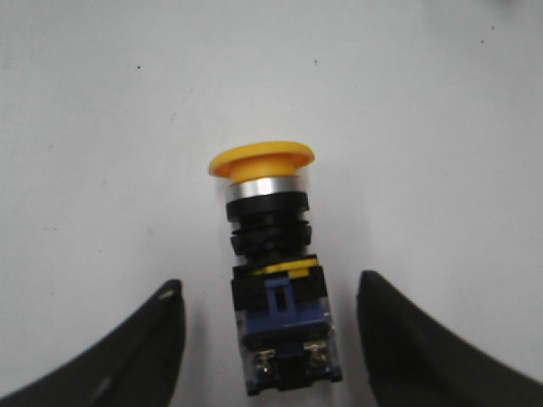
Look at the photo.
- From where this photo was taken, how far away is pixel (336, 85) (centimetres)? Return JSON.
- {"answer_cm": 17.0}
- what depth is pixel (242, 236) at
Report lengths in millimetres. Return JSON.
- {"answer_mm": 131}
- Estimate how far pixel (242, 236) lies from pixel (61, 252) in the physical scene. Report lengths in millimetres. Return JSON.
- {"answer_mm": 77}
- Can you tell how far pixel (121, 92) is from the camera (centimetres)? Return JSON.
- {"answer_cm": 16.8}
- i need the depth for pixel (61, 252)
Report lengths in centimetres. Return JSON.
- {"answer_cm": 16.0}
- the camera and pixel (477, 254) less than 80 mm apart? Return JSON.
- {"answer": false}
